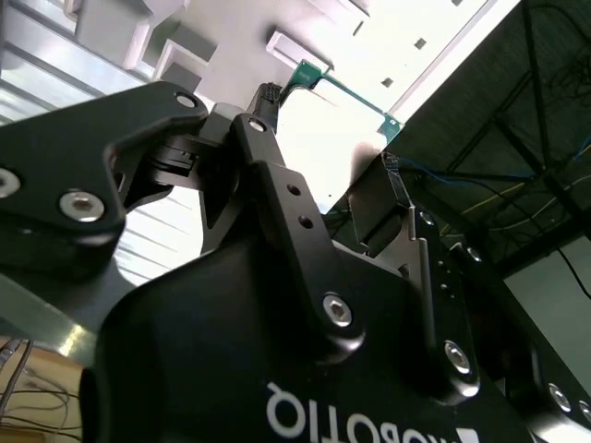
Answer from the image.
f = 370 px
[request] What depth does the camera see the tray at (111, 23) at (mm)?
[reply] Roughly 168 millimetres.
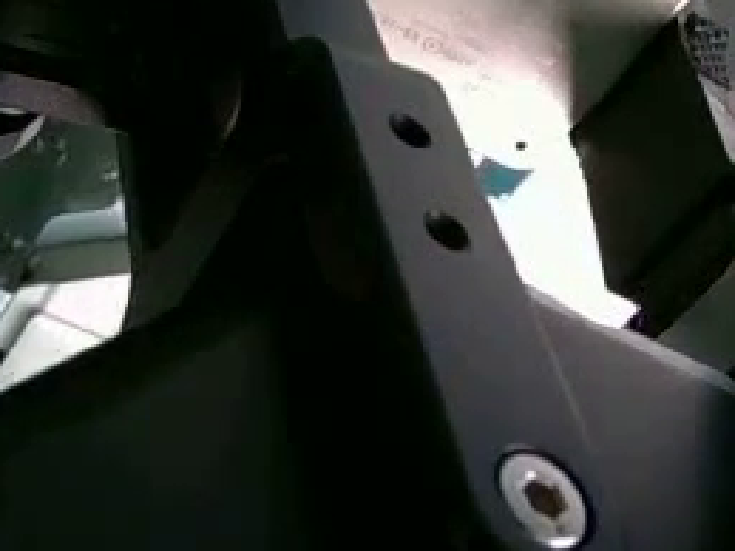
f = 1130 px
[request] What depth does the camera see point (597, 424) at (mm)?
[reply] Roughly 88 millimetres.
